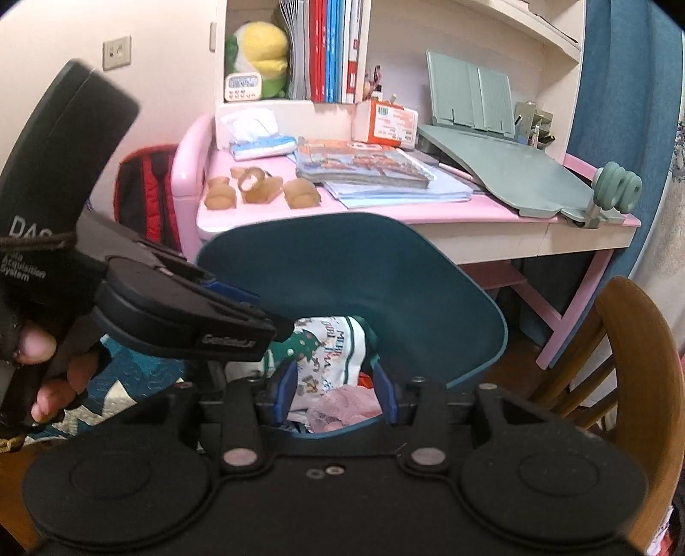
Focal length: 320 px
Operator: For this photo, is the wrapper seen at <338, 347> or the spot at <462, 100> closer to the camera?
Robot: The wrapper seen at <338, 347> is the nearer one.
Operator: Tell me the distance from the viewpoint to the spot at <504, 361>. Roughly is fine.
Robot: 116 centimetres or so.
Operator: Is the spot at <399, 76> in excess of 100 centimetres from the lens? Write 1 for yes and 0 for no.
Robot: 0
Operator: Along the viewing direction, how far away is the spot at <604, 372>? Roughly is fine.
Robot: 27 centimetres or so.
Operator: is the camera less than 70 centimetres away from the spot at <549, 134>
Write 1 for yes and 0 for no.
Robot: 0
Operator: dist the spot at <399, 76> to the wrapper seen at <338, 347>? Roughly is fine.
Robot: roughly 79 centimetres
